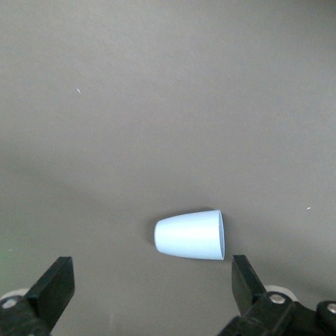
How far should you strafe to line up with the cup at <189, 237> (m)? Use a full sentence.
To line the gripper up with the cup at <189, 237>, it needs to move 0.04 m to the right.
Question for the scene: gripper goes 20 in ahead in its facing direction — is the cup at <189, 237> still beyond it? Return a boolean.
False
